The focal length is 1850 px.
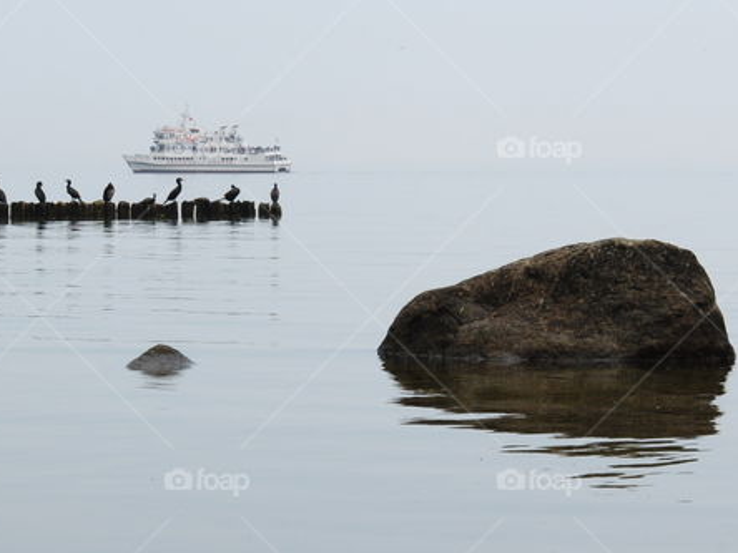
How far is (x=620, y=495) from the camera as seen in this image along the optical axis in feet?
54.8

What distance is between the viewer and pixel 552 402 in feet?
77.0

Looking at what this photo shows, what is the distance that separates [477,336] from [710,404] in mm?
4960

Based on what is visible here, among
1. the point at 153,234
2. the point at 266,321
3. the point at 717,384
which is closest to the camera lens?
the point at 717,384

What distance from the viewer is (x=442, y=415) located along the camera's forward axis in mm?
22251

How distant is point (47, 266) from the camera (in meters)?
53.8

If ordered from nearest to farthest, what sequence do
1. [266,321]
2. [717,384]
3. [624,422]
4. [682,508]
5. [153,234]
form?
[682,508], [624,422], [717,384], [266,321], [153,234]

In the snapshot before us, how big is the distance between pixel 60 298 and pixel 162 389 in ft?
54.9

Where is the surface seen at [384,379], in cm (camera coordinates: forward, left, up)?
(2640, -23, -146)

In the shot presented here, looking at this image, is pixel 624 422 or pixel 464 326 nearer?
pixel 624 422

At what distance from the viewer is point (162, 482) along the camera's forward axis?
17.6 metres

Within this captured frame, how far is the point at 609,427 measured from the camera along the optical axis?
69.7ft

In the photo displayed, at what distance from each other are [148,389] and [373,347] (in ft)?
22.7

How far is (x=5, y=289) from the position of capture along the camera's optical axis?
4389cm

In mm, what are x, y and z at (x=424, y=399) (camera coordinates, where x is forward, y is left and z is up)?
(23922, -720, -1584)

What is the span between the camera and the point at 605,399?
23.9 metres

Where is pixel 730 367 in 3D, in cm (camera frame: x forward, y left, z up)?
(2838, -559, -143)

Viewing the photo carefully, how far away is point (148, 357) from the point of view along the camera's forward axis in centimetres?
2717

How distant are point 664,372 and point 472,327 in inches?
117

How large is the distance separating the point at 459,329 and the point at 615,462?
9.60 meters

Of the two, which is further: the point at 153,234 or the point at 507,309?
the point at 153,234

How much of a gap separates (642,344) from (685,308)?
948mm
